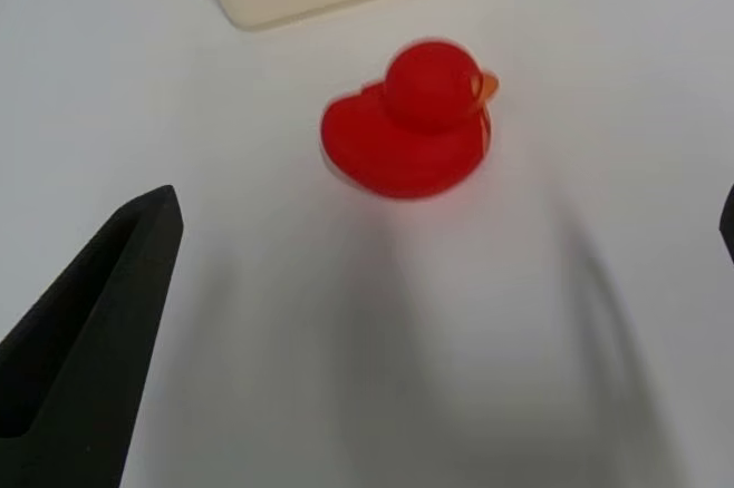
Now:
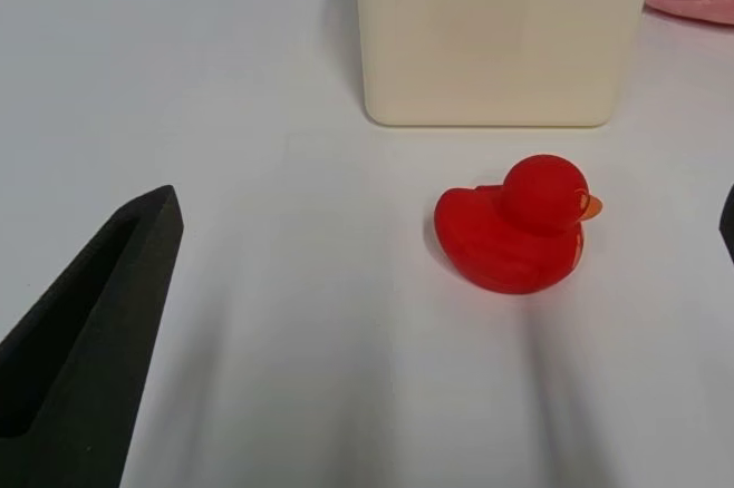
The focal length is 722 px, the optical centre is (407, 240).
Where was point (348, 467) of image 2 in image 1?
[292, 440]
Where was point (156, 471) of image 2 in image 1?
out of view
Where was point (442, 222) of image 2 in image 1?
[332, 143]
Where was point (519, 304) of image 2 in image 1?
[429, 208]
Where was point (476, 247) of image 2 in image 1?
[373, 164]
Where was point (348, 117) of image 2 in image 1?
[210, 27]
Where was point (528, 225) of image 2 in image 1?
[422, 126]
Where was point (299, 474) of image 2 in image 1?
[244, 460]
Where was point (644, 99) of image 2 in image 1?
out of view
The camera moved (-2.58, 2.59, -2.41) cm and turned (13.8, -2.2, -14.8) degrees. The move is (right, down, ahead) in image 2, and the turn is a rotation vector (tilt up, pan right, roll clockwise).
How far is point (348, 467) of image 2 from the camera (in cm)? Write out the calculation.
In image 1: (292, 440)
Lens distortion: small
Corrected for the turn = (292, 440) rotated by (-13.8, 2.2, 14.8) degrees = (235, 603)
Disparity in y = 603 - 467 = 136 px
Pixels from centre = 603 - 240 = 363 px
Depth = (focal length * move down - pixels from centre * move ahead) / disparity = (722 * 2.59 - 363 * (-2.41)) / 136 = (1869.98 - (-874.83)) / 136 = 2744.81 / 136 = 20.2 cm
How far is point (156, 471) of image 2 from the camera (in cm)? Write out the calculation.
In image 1: out of view, so can't triangulate
Depth: about 20.0 cm
